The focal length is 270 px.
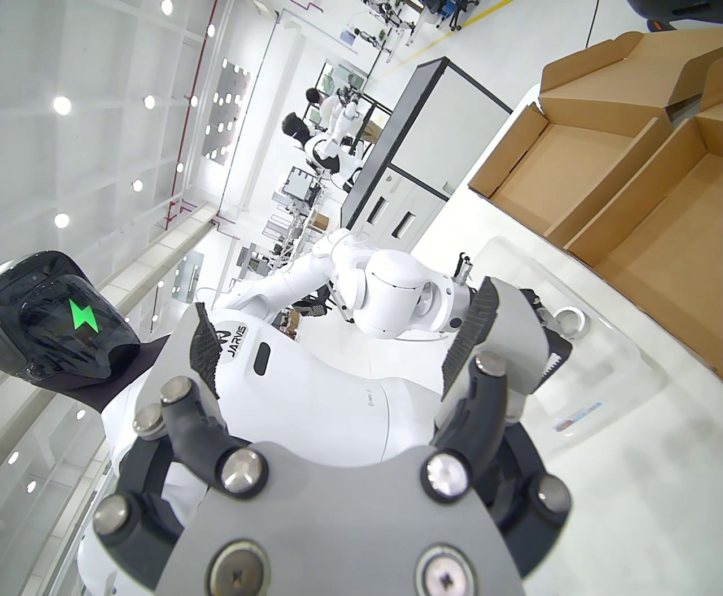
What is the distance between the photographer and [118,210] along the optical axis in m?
3.869

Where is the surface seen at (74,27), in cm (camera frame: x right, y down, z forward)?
(-258.5, -252.6, 227.3)

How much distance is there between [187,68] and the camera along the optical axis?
13.023 ft

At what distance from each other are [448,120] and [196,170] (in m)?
5.559

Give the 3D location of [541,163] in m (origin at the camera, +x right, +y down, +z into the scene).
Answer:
(0.421, -0.271, 0.554)

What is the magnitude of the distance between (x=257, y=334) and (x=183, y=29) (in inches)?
203.16

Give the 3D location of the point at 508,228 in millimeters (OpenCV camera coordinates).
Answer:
(358, -134, 582)

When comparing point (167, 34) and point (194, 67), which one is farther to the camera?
point (194, 67)

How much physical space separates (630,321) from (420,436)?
1.208 ft

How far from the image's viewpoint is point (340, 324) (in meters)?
3.805

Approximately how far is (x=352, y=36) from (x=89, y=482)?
7944mm

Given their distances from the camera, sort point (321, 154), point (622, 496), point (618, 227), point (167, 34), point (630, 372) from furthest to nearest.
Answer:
point (167, 34)
point (321, 154)
point (618, 227)
point (630, 372)
point (622, 496)

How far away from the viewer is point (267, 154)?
195.89 inches

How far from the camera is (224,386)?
38.4 cm

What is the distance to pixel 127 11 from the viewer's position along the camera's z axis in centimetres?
264.7

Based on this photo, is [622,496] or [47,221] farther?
[47,221]

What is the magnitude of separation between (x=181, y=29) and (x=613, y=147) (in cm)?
524.0

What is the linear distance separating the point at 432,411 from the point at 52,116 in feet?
13.680

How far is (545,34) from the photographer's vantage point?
1789mm

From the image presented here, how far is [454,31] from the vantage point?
134.36 inches

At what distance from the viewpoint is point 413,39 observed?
12.412 ft

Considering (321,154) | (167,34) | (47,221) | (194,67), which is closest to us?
(321,154)

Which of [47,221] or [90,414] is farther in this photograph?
[90,414]
